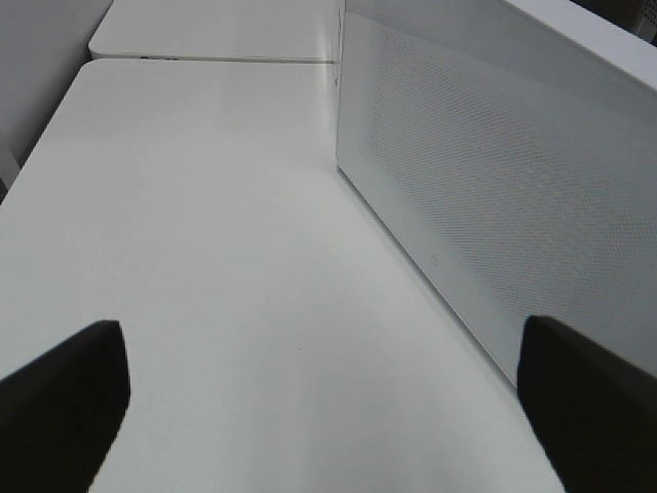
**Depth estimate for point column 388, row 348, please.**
15.2 in.

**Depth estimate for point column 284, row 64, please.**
26.3 in.

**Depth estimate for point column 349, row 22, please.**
16.1 in.

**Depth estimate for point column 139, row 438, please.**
13.5 in.

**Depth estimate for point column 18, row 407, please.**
3.2 in.

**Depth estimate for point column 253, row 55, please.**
26.9 in.

